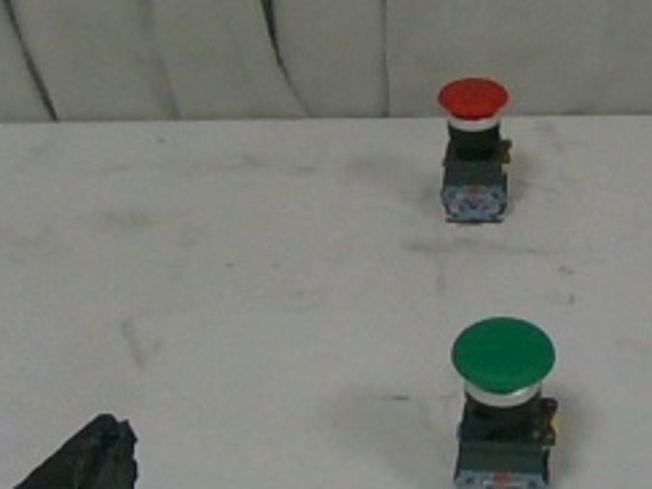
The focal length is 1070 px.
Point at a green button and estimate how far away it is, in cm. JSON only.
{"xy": [503, 356], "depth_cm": 39.2}
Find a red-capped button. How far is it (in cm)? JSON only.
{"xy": [473, 98], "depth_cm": 58.0}
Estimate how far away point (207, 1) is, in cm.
65.7
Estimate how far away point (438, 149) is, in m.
0.679
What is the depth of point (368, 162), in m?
0.669
